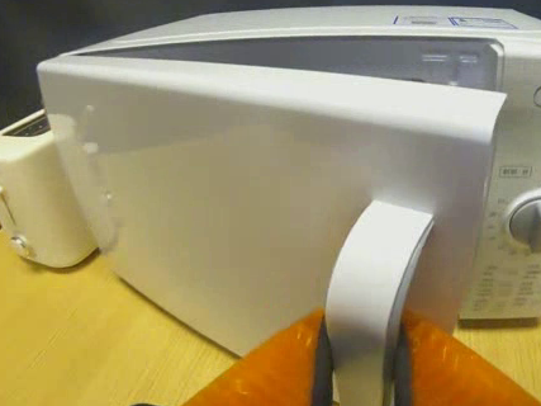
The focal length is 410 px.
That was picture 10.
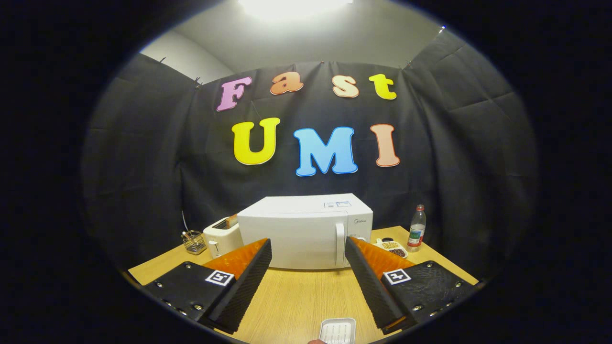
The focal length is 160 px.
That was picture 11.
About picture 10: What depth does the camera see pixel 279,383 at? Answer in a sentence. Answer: From the look of it, pixel 279,383 is 10.1 cm from the camera.
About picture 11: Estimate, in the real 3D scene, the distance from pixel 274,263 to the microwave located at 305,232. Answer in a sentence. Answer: Pixel 274,263 and the microwave located at 305,232 sit about 18.4 cm from each other.
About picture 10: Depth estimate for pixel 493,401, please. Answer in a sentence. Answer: Along the camera's viewing axis, pixel 493,401 is 7.9 cm out.
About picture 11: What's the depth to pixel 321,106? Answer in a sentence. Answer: Seen from the camera, pixel 321,106 lies at a depth of 84.9 cm.
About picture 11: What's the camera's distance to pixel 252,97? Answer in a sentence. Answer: The distance from the camera to pixel 252,97 is 87.0 cm.
